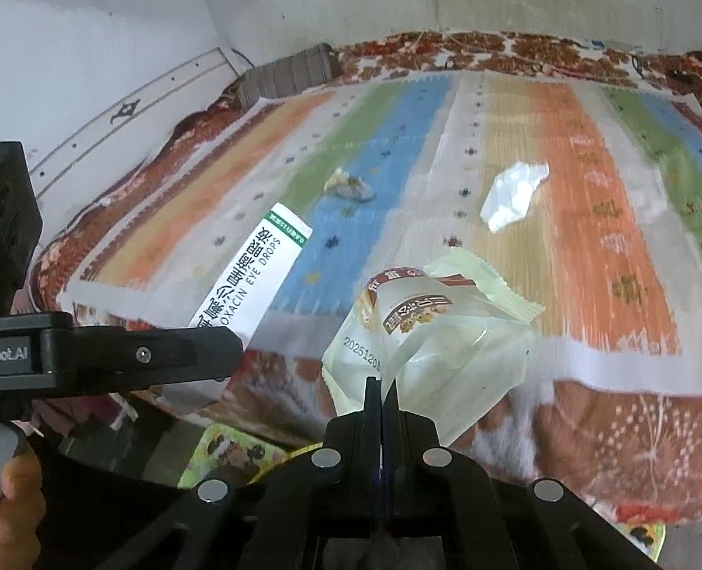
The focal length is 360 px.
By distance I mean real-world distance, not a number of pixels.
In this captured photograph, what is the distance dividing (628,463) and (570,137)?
524 millimetres

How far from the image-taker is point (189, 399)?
124mm

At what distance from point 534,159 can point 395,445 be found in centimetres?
52.2

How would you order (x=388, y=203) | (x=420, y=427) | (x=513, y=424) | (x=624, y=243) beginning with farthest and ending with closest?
(x=388, y=203)
(x=624, y=243)
(x=513, y=424)
(x=420, y=427)

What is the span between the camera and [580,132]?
0.51 m

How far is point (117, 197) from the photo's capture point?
84.7 cm

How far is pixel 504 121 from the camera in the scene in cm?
58.1

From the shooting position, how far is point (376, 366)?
0.12 meters

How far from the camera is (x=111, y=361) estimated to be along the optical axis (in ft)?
0.30

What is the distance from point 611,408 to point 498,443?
0.329ft

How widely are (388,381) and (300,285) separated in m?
0.29

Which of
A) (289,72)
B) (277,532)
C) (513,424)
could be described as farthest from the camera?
(289,72)

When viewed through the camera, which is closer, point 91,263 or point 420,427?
point 420,427

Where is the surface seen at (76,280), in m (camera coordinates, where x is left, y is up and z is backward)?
(0.577, 0.017, -0.592)

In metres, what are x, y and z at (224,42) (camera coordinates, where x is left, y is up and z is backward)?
(0.608, 1.125, -1.318)

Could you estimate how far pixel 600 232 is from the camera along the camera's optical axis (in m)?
0.34

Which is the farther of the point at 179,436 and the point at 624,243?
the point at 179,436

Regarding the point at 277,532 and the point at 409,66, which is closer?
the point at 277,532

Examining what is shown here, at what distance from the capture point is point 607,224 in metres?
0.34

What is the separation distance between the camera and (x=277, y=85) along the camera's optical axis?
1.13 m

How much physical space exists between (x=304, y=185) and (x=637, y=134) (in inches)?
24.90

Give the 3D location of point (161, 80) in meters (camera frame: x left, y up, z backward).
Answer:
(0.765, 0.811, -1.111)

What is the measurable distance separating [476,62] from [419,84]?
22.5 centimetres
